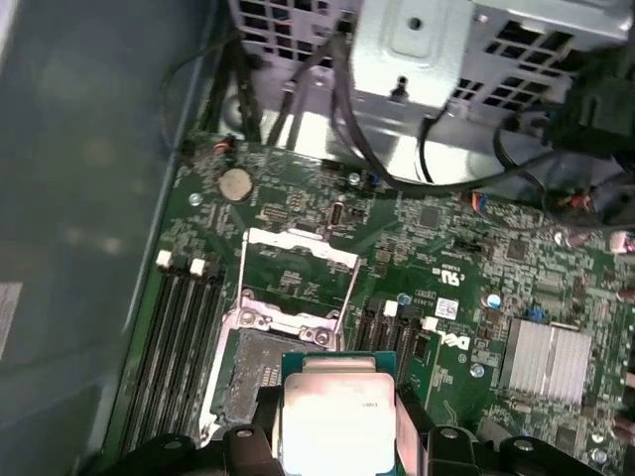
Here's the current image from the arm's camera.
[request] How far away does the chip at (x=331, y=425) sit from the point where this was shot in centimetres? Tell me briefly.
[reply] The camera is separated from the chip at (x=331, y=425) by 14.2 cm.
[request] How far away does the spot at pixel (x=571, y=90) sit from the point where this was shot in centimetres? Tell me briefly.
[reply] The camera is separated from the spot at pixel (x=571, y=90) by 20.1 cm.
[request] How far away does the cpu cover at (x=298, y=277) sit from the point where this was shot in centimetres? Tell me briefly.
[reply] The camera is separated from the cpu cover at (x=298, y=277) by 24.5 cm.
